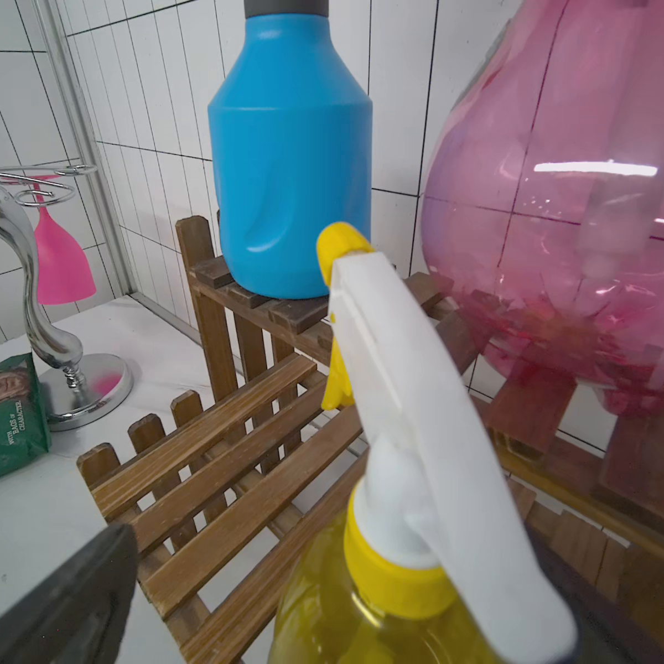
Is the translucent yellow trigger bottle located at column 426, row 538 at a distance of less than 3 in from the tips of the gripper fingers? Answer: yes
